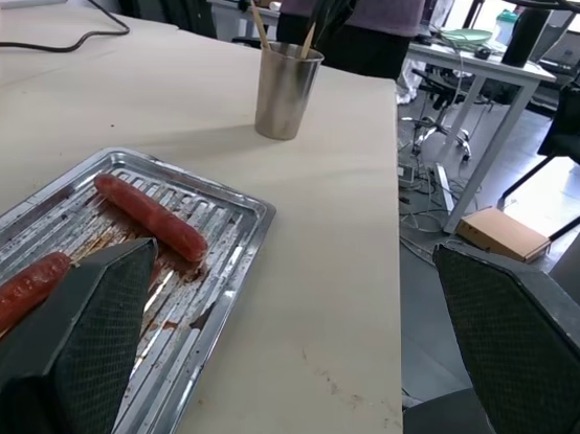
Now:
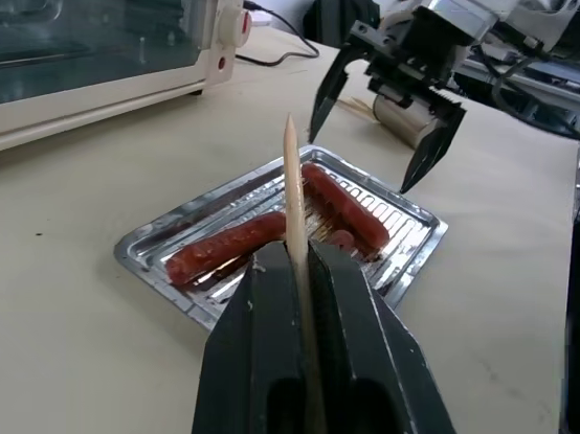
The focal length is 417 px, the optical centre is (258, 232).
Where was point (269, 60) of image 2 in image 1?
[66, 44]
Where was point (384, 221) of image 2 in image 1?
[205, 223]
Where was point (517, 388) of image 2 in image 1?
[361, 390]
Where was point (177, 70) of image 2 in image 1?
out of view
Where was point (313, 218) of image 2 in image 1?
[115, 242]
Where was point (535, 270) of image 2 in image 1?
[370, 237]
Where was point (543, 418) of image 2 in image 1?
[389, 417]
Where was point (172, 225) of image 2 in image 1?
out of view
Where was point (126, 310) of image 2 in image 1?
out of view
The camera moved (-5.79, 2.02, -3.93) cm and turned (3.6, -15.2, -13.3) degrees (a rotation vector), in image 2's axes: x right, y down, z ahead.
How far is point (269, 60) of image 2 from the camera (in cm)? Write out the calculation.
In image 1: (66, 44)
Lens distortion: small
Without the rotation = (66, 44) rotated by (-3.6, 15.2, 13.3) degrees = (230, 63)
Disparity in x = 230 - 269 = -39 px
Pixels from centre = 230 - 258 = -28 px
Depth = (focal length * move right - pixels from centre * move ahead) / disparity = (417 * (-5.79) - (-28) * (-3.93)) / (-39) = (-2414.43 - 110.04) / (-39) = -2524.47 / (-39) = 64.7 cm
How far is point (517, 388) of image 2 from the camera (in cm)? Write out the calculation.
In image 1: (361, 390)
Lens distortion: too large to triangulate
Depth by eye ≈ 21.1 cm
